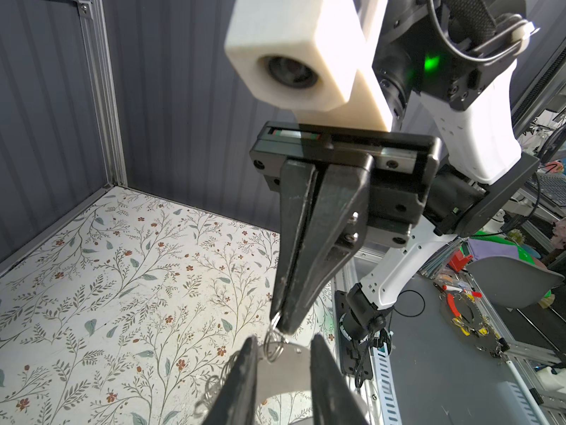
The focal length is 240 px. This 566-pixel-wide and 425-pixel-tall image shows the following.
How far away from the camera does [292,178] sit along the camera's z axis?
0.13 metres

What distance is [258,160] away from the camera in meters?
0.15

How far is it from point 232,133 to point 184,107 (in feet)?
0.46

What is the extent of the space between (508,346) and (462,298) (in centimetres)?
14.9

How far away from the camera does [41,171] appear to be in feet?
1.77

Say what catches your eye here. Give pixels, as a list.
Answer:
- flat grey fob (283, 364)
- small silver wire ring (275, 319)

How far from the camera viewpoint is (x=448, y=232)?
14.31 inches

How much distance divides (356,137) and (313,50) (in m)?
0.07

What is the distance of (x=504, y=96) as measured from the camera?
242mm

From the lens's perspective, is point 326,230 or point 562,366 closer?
point 326,230

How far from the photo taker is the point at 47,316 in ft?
1.45

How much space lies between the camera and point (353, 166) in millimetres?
120

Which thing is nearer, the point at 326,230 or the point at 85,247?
the point at 326,230

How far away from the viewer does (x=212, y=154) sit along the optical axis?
0.71 m

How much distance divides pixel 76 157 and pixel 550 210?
1.15 meters

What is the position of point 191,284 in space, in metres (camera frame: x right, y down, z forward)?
(-0.219, 0.161, 0.567)

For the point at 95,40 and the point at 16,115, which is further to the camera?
the point at 95,40

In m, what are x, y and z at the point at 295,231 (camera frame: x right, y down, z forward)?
(0.006, 0.009, 0.120)
